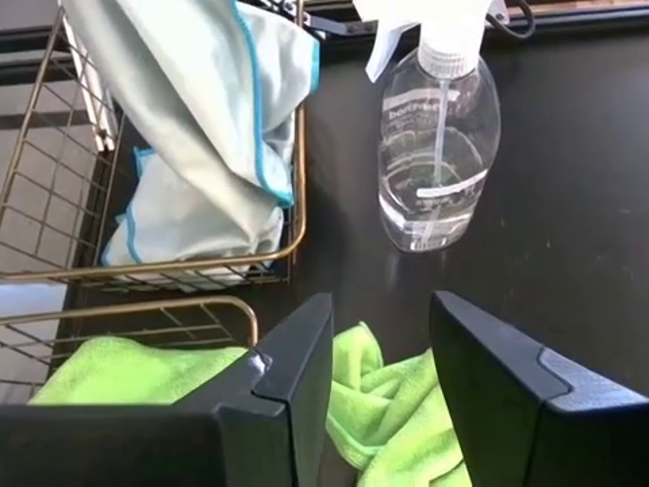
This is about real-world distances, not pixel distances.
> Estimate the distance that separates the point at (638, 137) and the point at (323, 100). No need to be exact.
331 mm
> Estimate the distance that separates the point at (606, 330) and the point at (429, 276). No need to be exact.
153 mm
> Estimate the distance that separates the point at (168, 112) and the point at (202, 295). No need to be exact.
180 mm
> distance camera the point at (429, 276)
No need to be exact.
392 mm
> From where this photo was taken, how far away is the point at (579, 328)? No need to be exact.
356 mm
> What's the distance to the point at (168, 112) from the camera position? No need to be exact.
288 mm
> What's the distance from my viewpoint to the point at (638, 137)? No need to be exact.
424 mm
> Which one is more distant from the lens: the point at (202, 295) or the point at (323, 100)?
the point at (323, 100)
